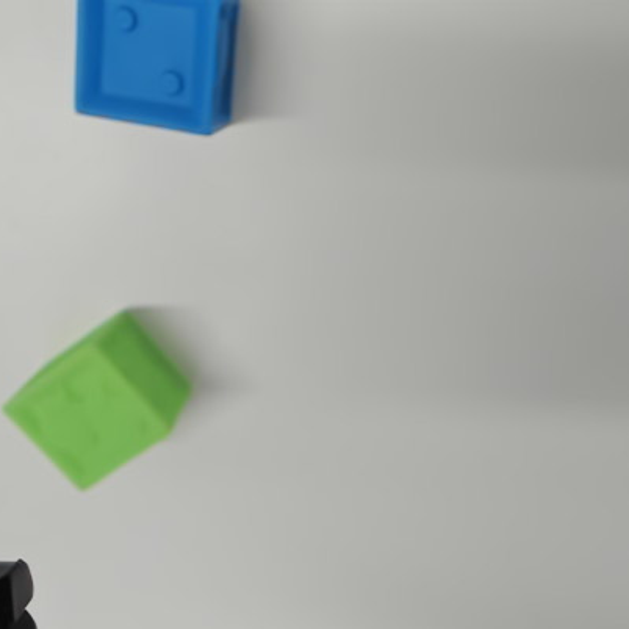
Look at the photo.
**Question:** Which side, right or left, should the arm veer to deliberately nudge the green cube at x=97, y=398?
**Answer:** Left

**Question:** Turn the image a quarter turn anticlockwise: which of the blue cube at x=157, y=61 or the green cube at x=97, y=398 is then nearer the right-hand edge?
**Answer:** The green cube

